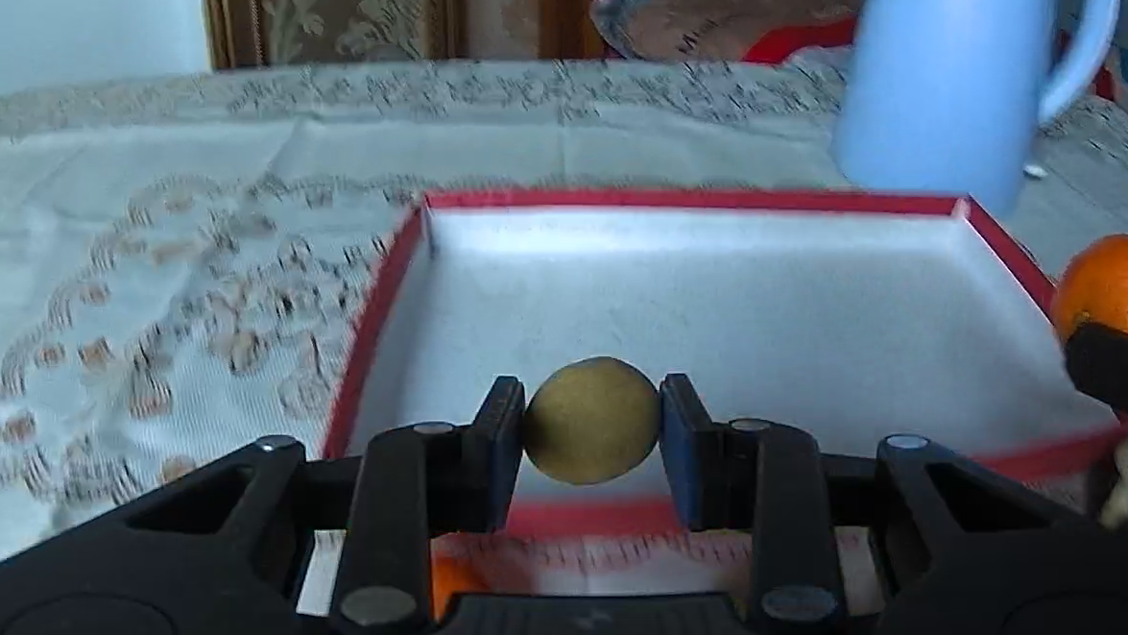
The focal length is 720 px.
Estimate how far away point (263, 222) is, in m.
0.404
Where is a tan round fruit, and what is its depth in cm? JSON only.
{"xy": [589, 425], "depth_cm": 13.7}
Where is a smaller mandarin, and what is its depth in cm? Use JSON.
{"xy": [1123, 281], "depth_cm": 14.7}
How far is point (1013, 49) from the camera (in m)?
0.404
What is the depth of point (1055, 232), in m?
0.431
